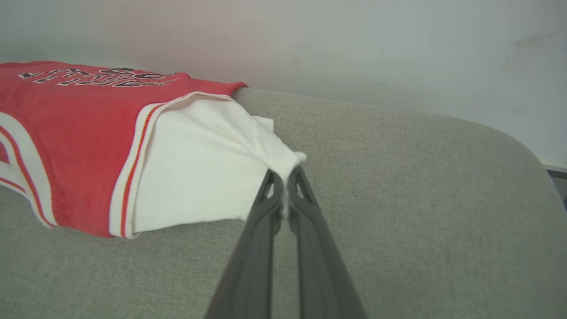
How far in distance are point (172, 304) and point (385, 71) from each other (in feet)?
1.51

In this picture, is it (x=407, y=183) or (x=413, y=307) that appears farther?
(x=407, y=183)

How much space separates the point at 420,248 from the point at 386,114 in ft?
0.48

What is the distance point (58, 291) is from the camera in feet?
0.48

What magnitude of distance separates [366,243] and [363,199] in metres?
0.04

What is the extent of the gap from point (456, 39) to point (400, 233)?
34.7 centimetres

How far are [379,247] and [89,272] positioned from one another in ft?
0.74

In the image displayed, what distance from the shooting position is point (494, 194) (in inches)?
8.32

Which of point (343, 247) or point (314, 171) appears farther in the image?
point (314, 171)

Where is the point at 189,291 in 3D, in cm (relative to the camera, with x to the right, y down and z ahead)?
(-6.7, 9.7, 15.2)

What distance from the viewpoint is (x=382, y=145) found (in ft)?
0.74

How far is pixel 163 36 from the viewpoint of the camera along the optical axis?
15.49 inches

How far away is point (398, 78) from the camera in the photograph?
1.363ft

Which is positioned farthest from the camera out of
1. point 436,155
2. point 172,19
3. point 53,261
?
point 172,19

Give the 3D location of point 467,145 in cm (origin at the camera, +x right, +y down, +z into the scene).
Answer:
(20.9, -1.2, 23.8)

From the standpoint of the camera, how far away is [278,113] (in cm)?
23.9

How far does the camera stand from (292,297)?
15.5cm

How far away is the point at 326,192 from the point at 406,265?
0.283ft

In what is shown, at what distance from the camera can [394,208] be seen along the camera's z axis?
19.3cm

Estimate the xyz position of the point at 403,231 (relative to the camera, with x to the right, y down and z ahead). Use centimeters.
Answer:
(10.4, 6.4, 18.4)

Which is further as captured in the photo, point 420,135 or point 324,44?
point 324,44

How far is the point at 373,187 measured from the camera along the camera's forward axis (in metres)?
0.20

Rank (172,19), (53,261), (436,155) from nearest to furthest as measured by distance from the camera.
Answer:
(53,261), (436,155), (172,19)
